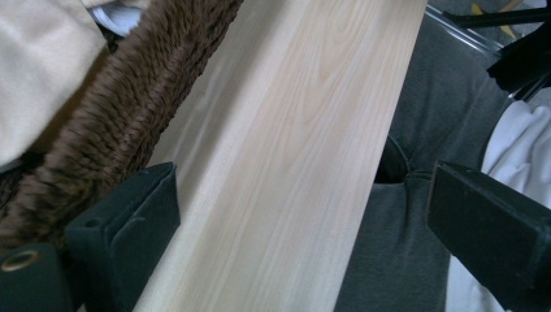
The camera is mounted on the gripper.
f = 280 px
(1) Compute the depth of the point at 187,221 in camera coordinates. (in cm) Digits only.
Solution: 18.4
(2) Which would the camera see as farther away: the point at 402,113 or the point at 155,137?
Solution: point at 402,113
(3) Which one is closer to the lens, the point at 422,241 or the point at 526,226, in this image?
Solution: point at 526,226
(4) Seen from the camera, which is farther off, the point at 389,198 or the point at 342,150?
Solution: point at 389,198
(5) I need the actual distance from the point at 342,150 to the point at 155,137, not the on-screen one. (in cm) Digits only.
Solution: 13.7
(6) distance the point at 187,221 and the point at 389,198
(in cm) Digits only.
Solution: 23.5
